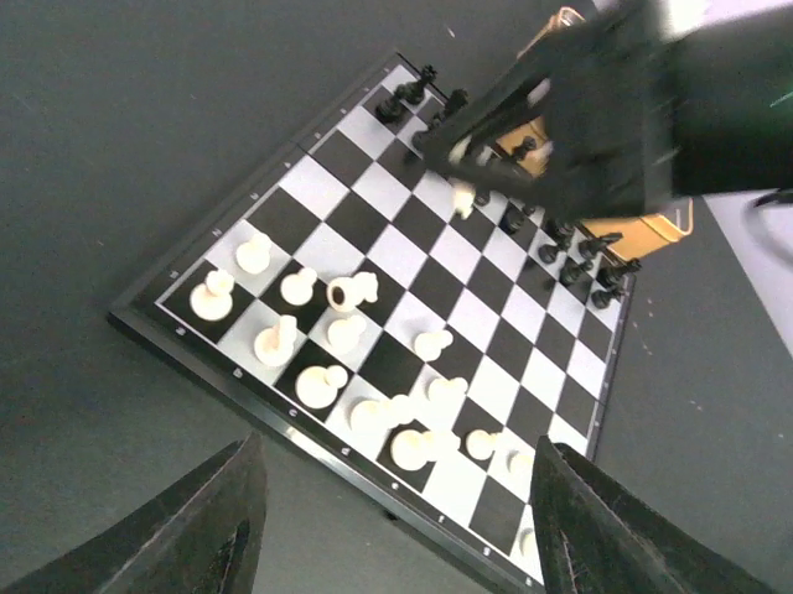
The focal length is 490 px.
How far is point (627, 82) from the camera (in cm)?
14.0
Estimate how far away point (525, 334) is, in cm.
32.5
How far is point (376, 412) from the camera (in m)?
0.248
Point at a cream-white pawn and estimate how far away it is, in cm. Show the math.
Position in the image: (211, 297)
Endpoints: (191, 294), (231, 296)
Apparent size = √((231 − 191)² + (296 − 294)²) = 40 px
Physical size ≈ 1.8 cm
Distance = focal length × physical size ÷ apparent size = 490 × 1.8 ÷ 40 = 22.1 cm
